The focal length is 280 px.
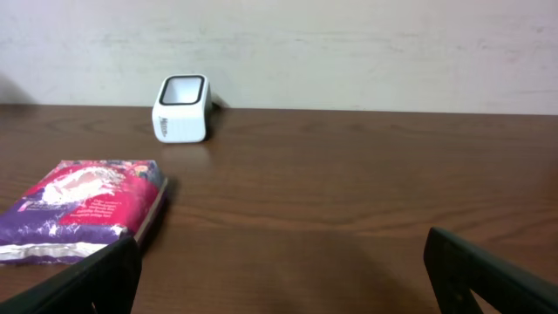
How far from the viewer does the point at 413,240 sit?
303 mm

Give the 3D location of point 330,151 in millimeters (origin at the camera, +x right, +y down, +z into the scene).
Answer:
(87, -7, 461)

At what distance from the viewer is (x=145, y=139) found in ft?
1.67

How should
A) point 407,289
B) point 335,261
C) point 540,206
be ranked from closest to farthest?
point 407,289 < point 335,261 < point 540,206

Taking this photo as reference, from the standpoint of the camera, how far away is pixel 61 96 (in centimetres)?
65.1

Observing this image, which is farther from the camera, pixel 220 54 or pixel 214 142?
pixel 220 54

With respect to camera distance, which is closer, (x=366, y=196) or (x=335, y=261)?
(x=335, y=261)

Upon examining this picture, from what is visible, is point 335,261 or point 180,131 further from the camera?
point 180,131

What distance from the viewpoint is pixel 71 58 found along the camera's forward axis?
60.1cm

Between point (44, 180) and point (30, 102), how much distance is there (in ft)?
1.68

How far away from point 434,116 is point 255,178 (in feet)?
1.32

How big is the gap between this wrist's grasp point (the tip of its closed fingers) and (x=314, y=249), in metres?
0.21

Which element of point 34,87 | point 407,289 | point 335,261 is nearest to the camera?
point 407,289

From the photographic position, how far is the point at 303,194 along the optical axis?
370mm

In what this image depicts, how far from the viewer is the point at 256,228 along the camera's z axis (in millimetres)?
322

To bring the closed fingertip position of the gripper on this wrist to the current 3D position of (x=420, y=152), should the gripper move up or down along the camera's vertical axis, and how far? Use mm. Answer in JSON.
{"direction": "up", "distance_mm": 41}

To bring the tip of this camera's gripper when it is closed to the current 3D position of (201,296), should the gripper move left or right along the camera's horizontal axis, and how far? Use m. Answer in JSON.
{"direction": "left", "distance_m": 0.067}

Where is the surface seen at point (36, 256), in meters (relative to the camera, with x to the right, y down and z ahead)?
(-0.228, 0.096, 0.266)

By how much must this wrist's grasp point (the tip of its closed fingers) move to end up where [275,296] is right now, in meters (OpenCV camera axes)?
(0.000, 0.091, 0.157)

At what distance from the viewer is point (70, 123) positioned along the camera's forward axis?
22.59 inches

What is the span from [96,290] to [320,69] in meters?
0.54

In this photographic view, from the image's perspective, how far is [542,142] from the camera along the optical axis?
0.47 metres

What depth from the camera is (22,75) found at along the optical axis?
63.3 cm

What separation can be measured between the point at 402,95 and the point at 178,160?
0.45 meters

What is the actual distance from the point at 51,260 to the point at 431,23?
637 mm

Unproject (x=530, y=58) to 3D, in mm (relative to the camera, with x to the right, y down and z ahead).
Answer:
(465, -177, 513)

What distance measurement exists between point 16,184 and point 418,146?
614mm
